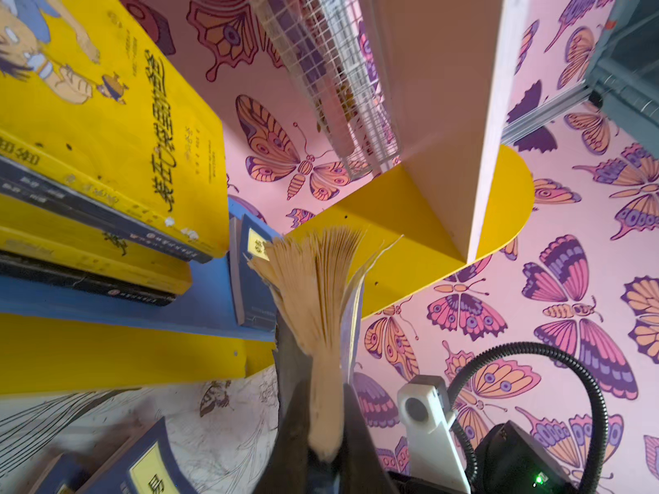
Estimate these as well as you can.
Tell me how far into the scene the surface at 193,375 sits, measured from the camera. ~0.374 meters
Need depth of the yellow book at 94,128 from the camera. ~0.138 meters
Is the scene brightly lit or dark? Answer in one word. Bright
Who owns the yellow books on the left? The photo doesn't show who owns the yellow books.
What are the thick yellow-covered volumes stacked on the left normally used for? Reading
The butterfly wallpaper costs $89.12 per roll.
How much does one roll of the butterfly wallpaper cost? $89.12 per roll
